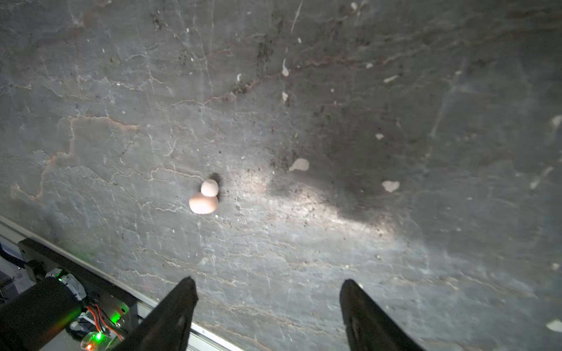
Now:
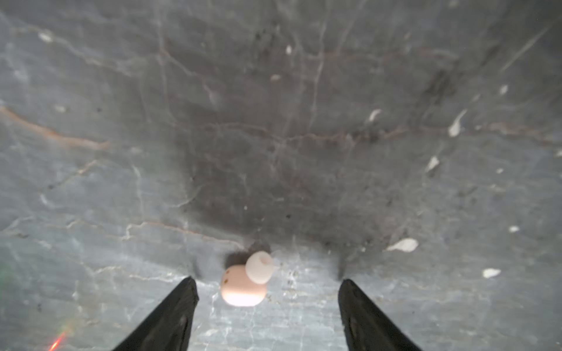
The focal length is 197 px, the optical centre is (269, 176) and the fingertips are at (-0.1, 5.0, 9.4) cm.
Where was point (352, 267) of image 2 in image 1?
[272, 190]
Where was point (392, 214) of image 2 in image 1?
[278, 139]
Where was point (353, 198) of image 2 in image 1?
[249, 132]
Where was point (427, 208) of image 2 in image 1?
[299, 130]
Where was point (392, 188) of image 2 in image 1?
[269, 120]
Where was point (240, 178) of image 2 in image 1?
[191, 131]
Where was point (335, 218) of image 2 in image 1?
[245, 149]
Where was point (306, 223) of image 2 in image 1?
[230, 155]
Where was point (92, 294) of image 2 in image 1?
[142, 224]
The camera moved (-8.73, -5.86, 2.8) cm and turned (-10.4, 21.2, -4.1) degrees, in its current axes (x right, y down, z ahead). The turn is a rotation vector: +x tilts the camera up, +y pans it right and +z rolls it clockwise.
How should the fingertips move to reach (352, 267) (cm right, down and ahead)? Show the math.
In image 1: (272, 190)
Lens distortion: small
Corrected for the turn = (272, 190) rotated by (10.4, -21.2, 4.1) degrees = (196, 151)
Disparity in x = 196 - 352 = -156 px
Pixels from centre = 196 - 269 = -73 px
Depth = (focal length × move right - pixels from centre × move ahead) / disparity = (197 × (-8.73) - (-73) × 2.8) / (-156) = (-1719.81 - (-204.4)) / (-156) = -1515.41 / (-156) = 9.7 cm
Right of the camera ≈ 4.1 cm
Down from the camera ≈ 4.3 cm
From the fingertips = (right, down, depth) - fingertips = (4.1, 4.3, 9.7) - (-0.1, 5.0, 9.4) = (4.2, -0.7, 0.3) cm
Between the fingers? maybe
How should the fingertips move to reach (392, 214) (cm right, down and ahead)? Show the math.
In image 1: (278, 139)
Lens distortion: small
Corrected for the turn = (278, 139) rotated by (10.4, -21.2, 4.1) degrees = (205, 95)
Disparity in x = 205 - 392 = -187 px
Pixels from centre = 205 - 269 = -64 px
Depth = (focal length × move right - pixels from centre × move ahead) / disparity = (197 × (-8.73) - (-64) × 2.8) / (-187) = (-1719.81 - (-179.2)) / (-187) = -1540.61 / (-187) = 8.2 cm
Right of the camera = (x - centre x) × depth / focal length = (392 - 269) × 8.2 / 197 = 5.1 cm
Down from the camera = (y - centre y) × depth / focal length = (214 - 176) × 8.2 / 197 = 1.6 cm
From the fingertips = (right, down, depth) - fingertips = (5.1, 1.6, 8.2) - (-0.1, 5.0, 9.4) = (5.2, -3.4, -1.2) cm
Between the fingers? no
